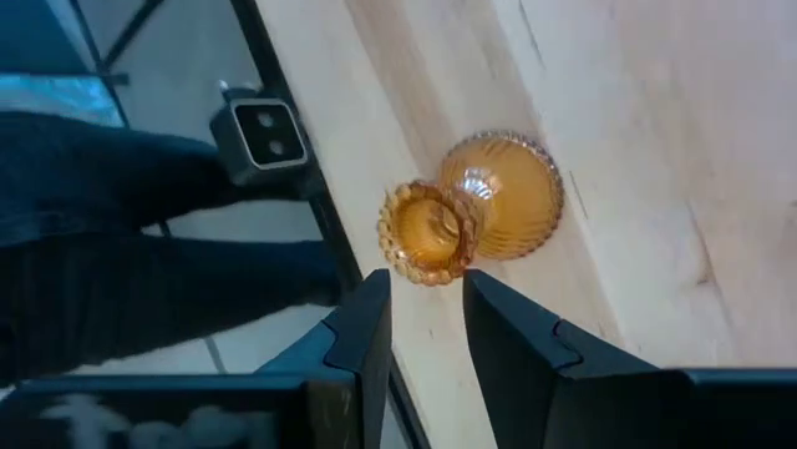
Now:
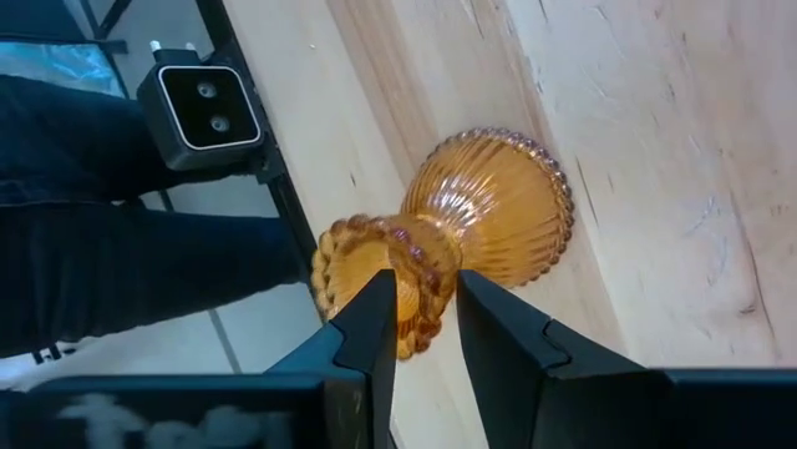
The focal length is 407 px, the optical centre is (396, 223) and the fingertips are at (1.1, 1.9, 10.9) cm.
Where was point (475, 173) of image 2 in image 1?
[489, 164]
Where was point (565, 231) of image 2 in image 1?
[557, 211]
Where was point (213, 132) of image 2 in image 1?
[271, 154]
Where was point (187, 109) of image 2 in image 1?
[252, 136]
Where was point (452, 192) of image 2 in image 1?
[472, 178]
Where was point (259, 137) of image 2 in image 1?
[306, 158]
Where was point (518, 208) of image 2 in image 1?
[522, 192]
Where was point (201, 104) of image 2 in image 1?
[261, 132]
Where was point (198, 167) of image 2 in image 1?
[256, 184]
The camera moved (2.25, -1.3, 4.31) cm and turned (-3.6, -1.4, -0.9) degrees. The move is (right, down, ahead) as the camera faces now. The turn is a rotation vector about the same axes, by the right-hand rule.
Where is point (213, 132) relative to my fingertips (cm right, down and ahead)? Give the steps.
In image 1: (271, 154)
Lens distortion: small
Without the rotation = (271, 154) rotated by (3.6, 1.4, 0.9) degrees = (282, 126)
Shift in x = 282 − 213 = 69 px
Pixels from centre = 282 − 396 = -114 px
Depth = (focal length × move right − pixels from centre × move ahead) ÷ shift = (407 × 2.25 − (-114) × 4.31) ÷ 69 = (915.75 − (-491.34)) ÷ 69 = 1407.09 ÷ 69 = 20.4 cm
Right of the camera = (x − centre x) × depth ÷ focal length = (213 − 396) × 20.4 ÷ 407 = -9.2 cm
Down from the camera = (y − centre y) × depth ÷ focal length = (132 − 223) × 20.4 ÷ 407 = -4.6 cm
From the fingertips = (right, down, depth) − fingertips = (-9.2, -4.6, 20.4) − (1.1, 1.9, 10.9) = (-10.3, -6.5, 9.5) cm
Between the fingers? no
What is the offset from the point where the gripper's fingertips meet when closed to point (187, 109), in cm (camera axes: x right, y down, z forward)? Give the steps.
In image 1: (252, 136)
Lens distortion: small
Without the rotation = (252, 136) rotated by (3.6, 1.4, 0.9) degrees = (263, 107)
Shift in x = 263 − 187 = 76 px
Pixels from centre = 263 − 396 = -133 px
Depth = (focal length × move right − pixels from centre × move ahead) ÷ shift = (407 × 2.25 − (-133) × 4.31) ÷ 76 = (915.75 − (-573.23)) ÷ 76 = 1488.98 ÷ 76 = 19.6 cm
Right of the camera ≈ -10.2 cm
Down from the camera ≈ -5.6 cm
From the fingertips = (right, down, depth) − fingertips = (-10.2, -5.6, 19.6) − (1.1, 1.9, 10.9) = (-11.3, -7.5, 8.7) cm
Between the fingers? no
